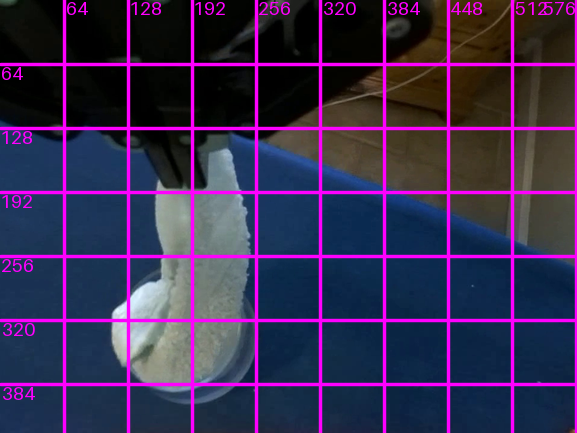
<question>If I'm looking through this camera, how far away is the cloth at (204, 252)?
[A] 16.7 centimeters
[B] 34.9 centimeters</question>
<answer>A</answer>
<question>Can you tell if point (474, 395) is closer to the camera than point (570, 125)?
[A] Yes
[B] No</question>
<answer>A</answer>
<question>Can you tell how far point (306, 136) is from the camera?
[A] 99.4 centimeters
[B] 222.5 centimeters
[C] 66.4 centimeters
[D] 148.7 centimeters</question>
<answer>D</answer>
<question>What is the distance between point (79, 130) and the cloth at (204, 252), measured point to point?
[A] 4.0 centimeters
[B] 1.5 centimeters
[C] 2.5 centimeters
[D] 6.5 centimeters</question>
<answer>D</answer>
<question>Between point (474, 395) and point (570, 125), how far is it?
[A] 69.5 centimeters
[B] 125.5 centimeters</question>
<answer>B</answer>
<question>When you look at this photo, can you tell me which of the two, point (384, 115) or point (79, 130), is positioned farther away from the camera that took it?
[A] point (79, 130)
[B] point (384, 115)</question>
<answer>B</answer>
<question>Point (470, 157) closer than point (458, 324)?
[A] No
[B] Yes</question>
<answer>A</answer>
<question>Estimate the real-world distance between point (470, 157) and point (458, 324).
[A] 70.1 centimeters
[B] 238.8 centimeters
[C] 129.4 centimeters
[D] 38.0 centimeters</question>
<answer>C</answer>
